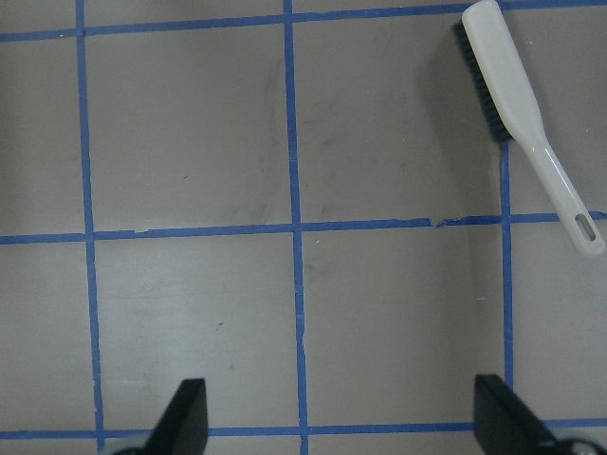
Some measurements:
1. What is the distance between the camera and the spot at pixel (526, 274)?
~501 mm
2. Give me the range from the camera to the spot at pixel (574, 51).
~490 mm
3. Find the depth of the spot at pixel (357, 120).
~501 mm
